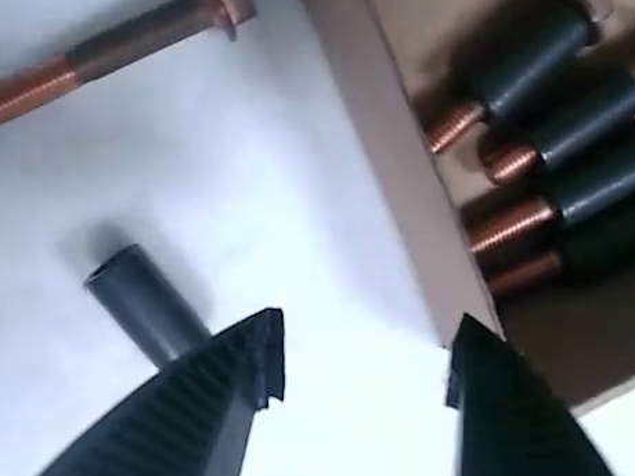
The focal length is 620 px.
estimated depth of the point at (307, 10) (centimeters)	16.9
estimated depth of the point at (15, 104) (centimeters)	15.3
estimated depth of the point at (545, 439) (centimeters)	9.3
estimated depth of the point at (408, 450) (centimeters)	20.3
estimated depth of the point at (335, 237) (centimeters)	18.4
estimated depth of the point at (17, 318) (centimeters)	17.0
